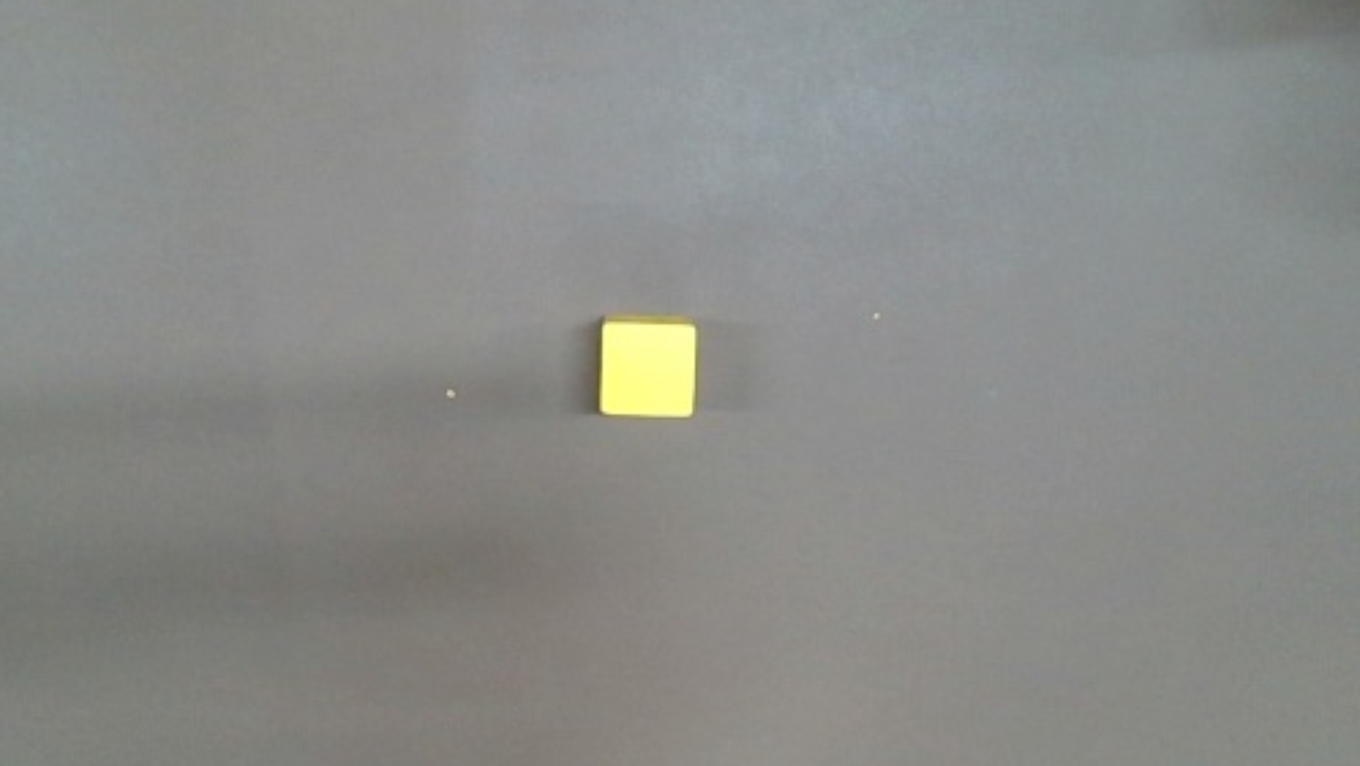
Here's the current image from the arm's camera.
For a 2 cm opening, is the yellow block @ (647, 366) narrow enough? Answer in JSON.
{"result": false}

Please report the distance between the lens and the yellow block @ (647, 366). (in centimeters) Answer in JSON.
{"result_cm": 56.4}

